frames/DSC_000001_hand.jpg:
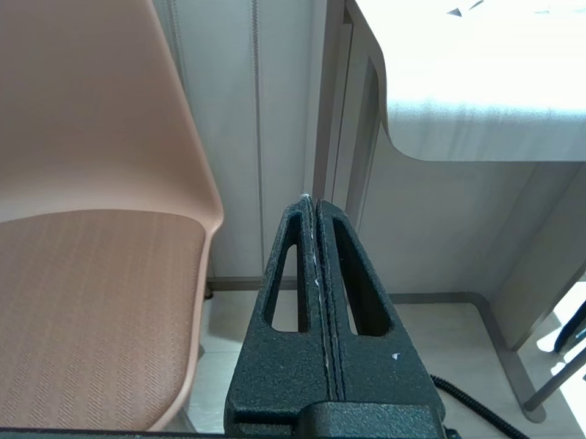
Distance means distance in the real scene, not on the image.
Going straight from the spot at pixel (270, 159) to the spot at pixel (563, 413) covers 81.6 cm.
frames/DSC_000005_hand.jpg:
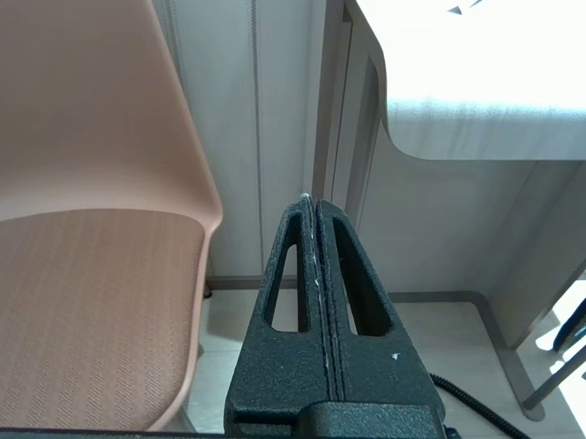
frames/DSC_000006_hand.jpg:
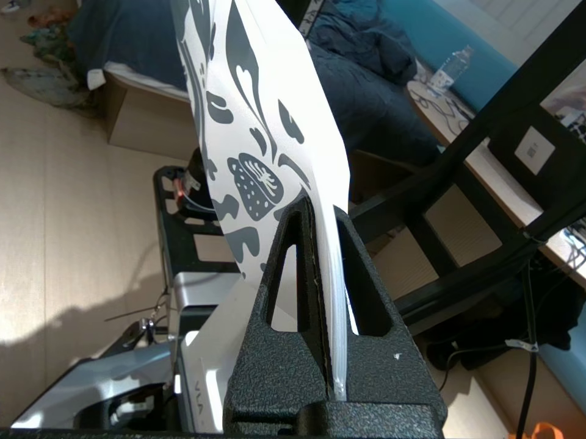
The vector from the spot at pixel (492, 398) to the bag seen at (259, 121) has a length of 179.8 cm.
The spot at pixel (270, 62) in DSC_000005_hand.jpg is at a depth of 61.8 cm.
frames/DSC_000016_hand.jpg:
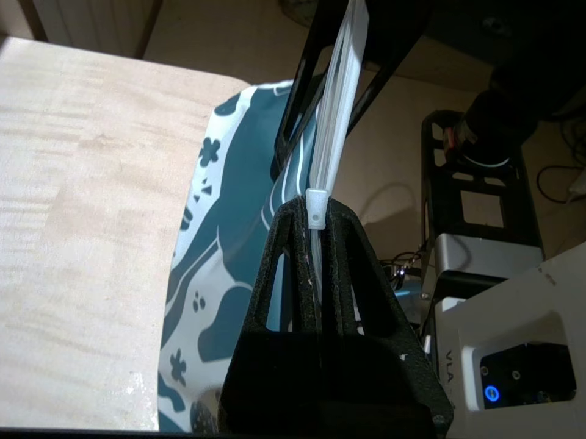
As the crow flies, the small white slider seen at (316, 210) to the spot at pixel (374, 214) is 110.6 cm.
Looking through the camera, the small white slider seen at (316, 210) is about 11.6 cm away.
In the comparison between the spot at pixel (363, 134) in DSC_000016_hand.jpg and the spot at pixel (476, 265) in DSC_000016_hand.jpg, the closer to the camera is the spot at pixel (476, 265) in DSC_000016_hand.jpg.
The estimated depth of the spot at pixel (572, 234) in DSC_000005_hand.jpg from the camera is 71.6 cm.
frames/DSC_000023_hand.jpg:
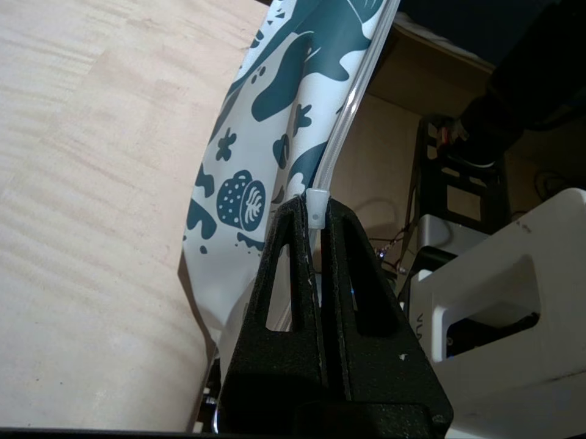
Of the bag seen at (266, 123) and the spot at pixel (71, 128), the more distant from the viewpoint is the spot at pixel (71, 128).
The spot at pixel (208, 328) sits 19.9 cm from the camera.
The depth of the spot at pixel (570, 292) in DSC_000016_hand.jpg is 28.8 cm.
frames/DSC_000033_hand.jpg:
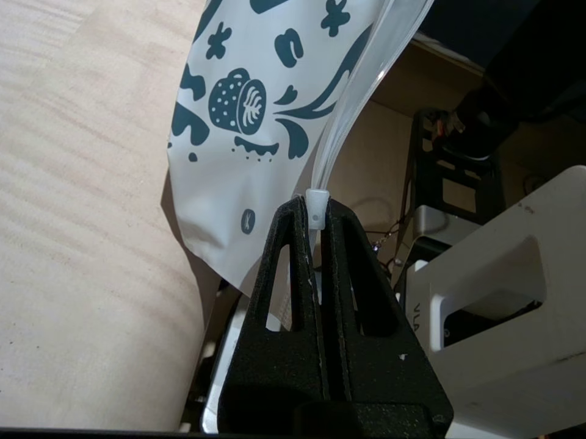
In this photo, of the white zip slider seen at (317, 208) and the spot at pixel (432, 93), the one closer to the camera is the white zip slider seen at (317, 208).
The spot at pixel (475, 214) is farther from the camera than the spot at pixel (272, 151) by 40.9 cm.
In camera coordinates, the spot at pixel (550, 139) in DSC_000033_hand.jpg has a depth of 156.9 cm.
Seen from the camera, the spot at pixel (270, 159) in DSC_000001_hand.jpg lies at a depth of 75.9 cm.
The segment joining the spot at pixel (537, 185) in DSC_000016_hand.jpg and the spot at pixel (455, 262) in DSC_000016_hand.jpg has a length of 112.5 cm.
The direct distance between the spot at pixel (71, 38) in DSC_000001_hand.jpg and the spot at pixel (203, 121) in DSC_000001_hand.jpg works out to 26.6 cm.
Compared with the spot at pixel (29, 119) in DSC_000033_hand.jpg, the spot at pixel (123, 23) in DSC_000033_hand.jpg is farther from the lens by 6.1 cm.
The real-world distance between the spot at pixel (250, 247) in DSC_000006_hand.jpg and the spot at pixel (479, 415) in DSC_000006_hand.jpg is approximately 165.4 cm.
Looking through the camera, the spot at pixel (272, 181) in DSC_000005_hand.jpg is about 80.4 cm away.
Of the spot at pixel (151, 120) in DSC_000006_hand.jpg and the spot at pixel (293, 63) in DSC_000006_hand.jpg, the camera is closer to the spot at pixel (293, 63) in DSC_000006_hand.jpg.
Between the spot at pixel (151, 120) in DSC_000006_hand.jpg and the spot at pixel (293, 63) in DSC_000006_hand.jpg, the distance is 144.4 cm.
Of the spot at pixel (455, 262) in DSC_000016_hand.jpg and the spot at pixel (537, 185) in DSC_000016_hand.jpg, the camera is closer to the spot at pixel (455, 262) in DSC_000016_hand.jpg.
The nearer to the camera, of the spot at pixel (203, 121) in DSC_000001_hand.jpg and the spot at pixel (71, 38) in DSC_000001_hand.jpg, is the spot at pixel (71, 38) in DSC_000001_hand.jpg.
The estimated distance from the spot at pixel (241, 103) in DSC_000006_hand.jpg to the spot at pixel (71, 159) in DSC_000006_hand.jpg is 136.5 cm.
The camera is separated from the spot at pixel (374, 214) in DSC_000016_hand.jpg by 119.6 cm.
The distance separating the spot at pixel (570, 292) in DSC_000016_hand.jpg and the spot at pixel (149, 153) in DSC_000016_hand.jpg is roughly 31.9 cm.
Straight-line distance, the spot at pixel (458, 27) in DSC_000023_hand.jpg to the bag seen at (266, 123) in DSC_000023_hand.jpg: 135.4 cm.
